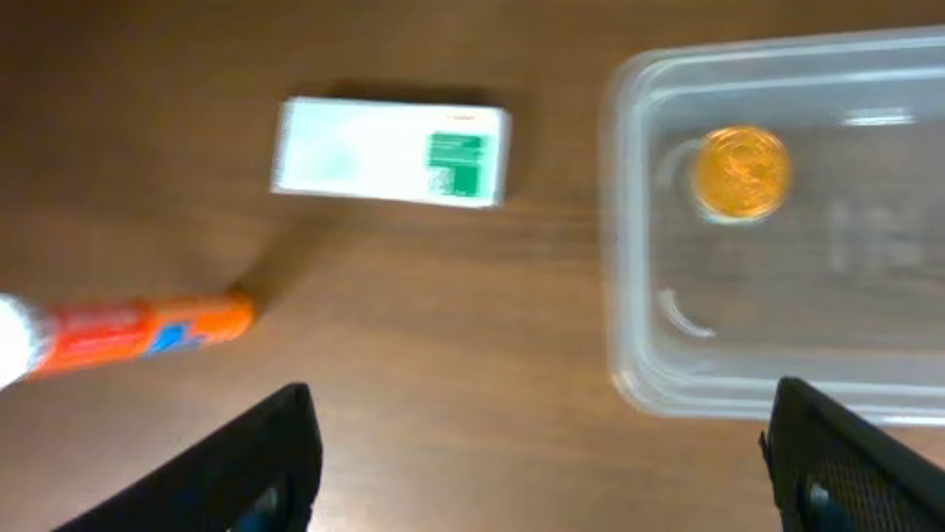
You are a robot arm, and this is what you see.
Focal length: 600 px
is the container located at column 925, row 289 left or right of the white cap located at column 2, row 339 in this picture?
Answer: Right.
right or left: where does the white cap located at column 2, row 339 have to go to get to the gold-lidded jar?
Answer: Right.
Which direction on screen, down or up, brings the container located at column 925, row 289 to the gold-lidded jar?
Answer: Up.
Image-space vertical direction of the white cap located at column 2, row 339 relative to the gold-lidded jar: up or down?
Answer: Down.
